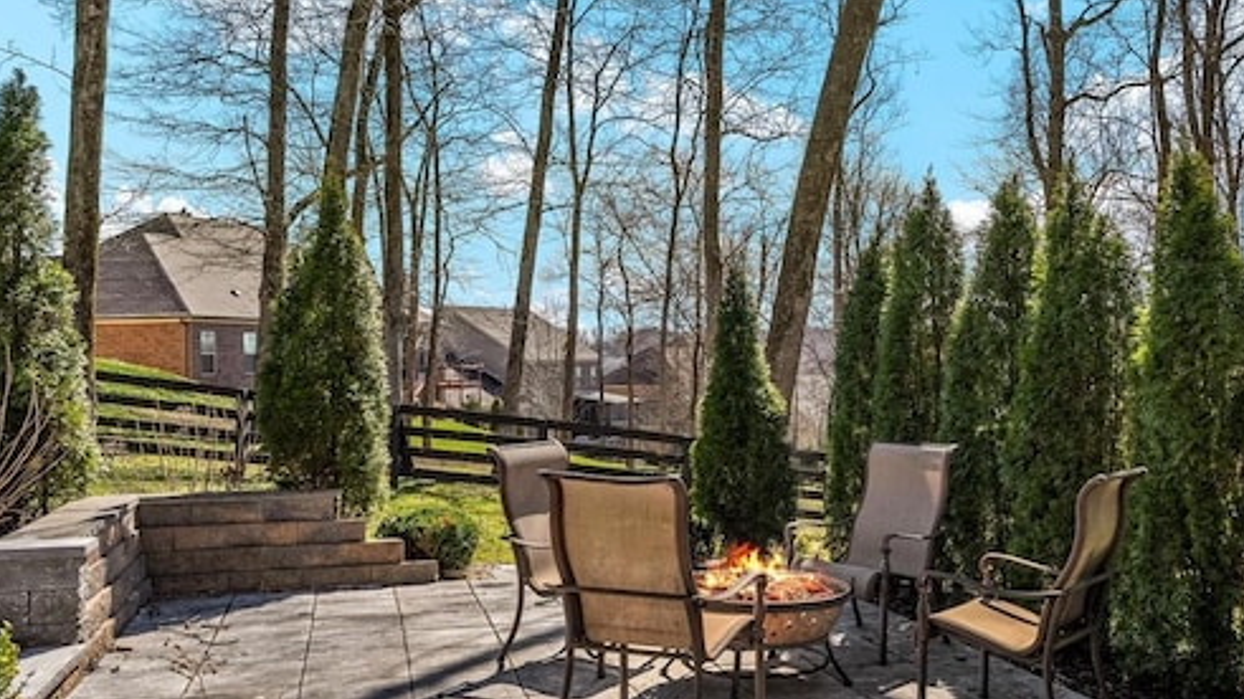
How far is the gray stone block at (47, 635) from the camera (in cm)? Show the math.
Opposite edges: (12, 638), (77, 636)
Physical span: about 26.9 cm
Span in pixels = sqrt((77 - 12)^2 + (638 - 636)^2) = 65 px
Focal length: about 1090 px
Depth = focal length * physical span / span in pixels = 1090 * 26.9 / 65 = 451.1 cm
